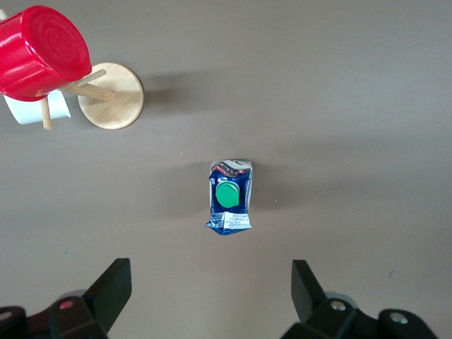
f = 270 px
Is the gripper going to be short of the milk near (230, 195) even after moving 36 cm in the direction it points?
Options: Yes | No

No

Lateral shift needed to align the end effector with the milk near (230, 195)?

1.3 cm right

